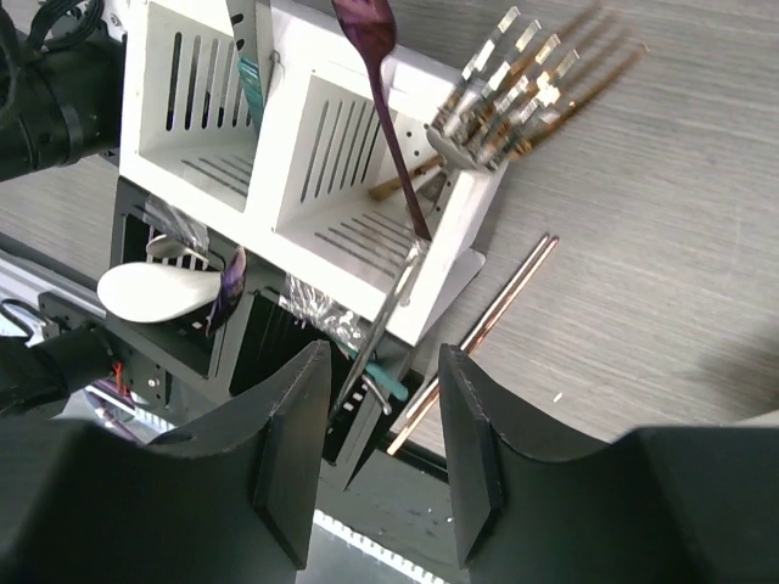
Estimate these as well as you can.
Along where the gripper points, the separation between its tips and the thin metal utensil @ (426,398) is 10 centimeters.
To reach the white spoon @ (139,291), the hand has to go left.
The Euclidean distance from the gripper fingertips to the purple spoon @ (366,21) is 10 centimeters.
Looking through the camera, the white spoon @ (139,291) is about 29 centimeters away.
